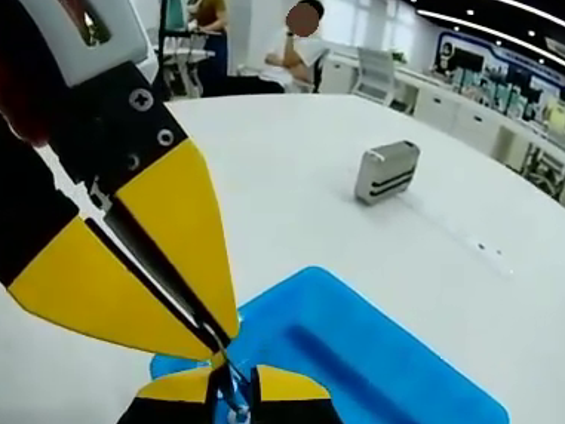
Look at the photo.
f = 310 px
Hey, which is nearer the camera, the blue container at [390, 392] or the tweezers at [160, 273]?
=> The tweezers.
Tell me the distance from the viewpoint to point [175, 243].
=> Approximately 6.3 centimeters.
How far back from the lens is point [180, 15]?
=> Approximately 149.7 centimeters.
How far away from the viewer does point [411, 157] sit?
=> Approximately 40.6 centimeters.
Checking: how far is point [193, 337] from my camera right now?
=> Approximately 6.6 centimeters.
